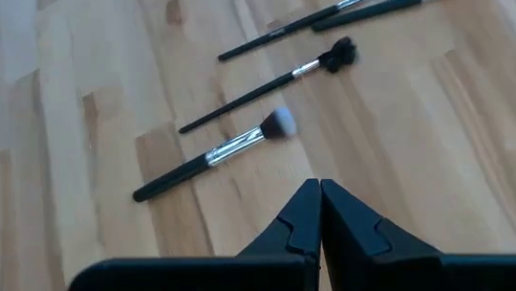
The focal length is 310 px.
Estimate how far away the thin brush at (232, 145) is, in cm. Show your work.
Actual span ≈ 12.5 cm
Edges: (146, 184), (293, 118)
Apparent span = √((293 - 146)² + (184 - 118)²) = 161 px
Depth = focal length · actual span / apparent span = 310 · 12.5 / 161 = 24.1 cm
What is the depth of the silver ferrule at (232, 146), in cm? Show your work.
Actual span ≈ 4.6 cm
Edges: (206, 161), (261, 131)
Apparent span = √((261 - 206)² + (161 - 131)²) = 63 px
Depth = focal length · actual span / apparent span = 310 · 4.6 / 63 = 22.6 cm
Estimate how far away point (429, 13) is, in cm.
22.1
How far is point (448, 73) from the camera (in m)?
0.208
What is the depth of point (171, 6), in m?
0.281
